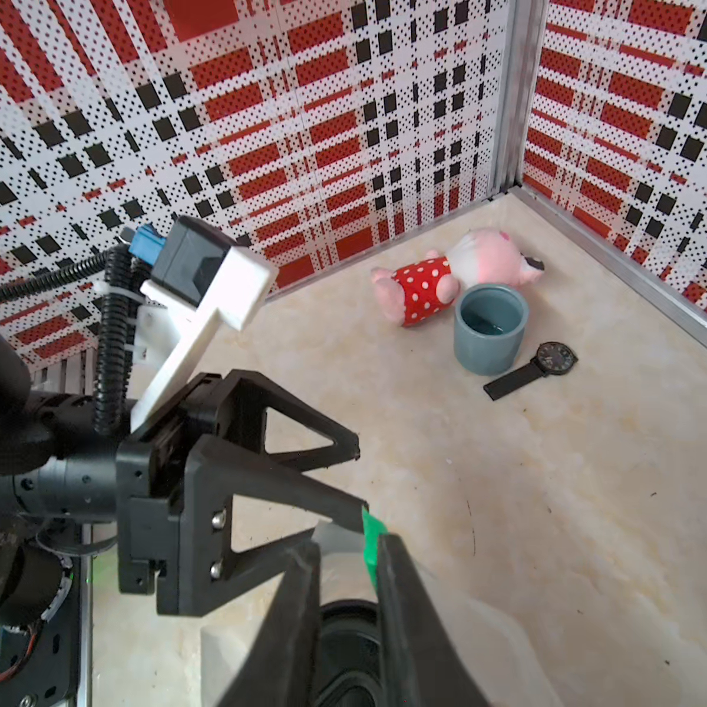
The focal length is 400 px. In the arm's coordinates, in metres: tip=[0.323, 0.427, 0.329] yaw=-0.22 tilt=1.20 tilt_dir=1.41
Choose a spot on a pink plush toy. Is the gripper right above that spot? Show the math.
Pink plush toy: pixel (442, 276)
Spot straight below the gripper: (402, 682)
Offset right in the picture ≈ 0.082 m
Offset up in the picture ≈ 0.358 m
Picture right, in the arm's axes = (cos(yaw), sin(yaw)) = (cos(-0.22), sin(-0.22)) = (0.976, -0.218)
Picture up, in the arm's axes = (-sin(yaw), cos(yaw)) = (0.218, 0.976)
Move = offset right · picture right + offset up · picture up = 0.082 · (0.976, -0.218) + 0.358 · (0.218, 0.976) = (0.158, 0.332) m
Goal = tip + move = (0.323, 0.427) + (0.158, 0.332) = (0.481, 0.759) m
Distance to move = √(0.158² + 0.332²) = 0.368 m
Lined up (within 0.02 m)? 0.368 ≥ 0.02, so no
